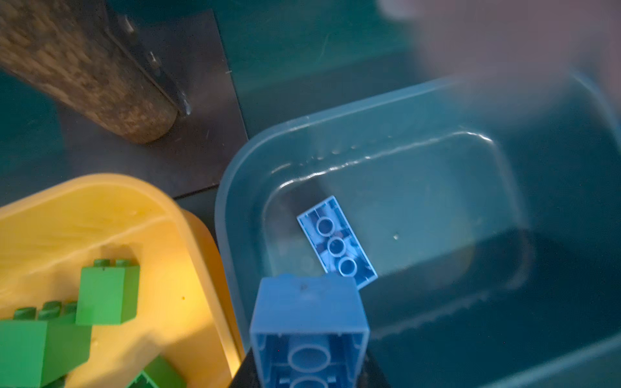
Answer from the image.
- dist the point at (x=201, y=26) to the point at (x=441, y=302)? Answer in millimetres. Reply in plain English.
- The estimated distance from the point at (x=441, y=302) to the point at (x=201, y=26) is 302 millimetres.
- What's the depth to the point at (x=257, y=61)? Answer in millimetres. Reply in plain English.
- The point at (x=257, y=61) sits 192 millimetres from the camera.
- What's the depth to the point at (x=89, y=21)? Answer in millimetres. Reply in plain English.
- The point at (x=89, y=21) sits 106 millimetres from the camera.
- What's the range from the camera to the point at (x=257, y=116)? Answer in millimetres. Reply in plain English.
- From the lens, the point at (x=257, y=116) is about 188 millimetres away.
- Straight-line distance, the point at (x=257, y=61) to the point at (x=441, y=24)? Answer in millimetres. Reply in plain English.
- The actual distance between the point at (x=257, y=61) and the point at (x=441, y=24) is close to 172 millimetres.
